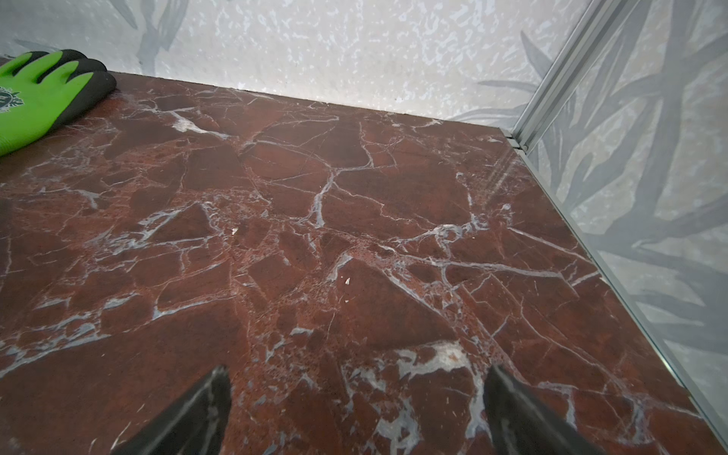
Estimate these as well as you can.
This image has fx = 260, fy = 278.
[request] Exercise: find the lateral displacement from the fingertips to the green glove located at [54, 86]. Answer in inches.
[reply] 12.7 inches left
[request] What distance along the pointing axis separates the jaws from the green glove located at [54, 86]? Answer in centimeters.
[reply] approximately 24.2 centimeters
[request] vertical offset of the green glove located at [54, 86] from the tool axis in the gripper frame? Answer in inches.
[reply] 3.7 inches up
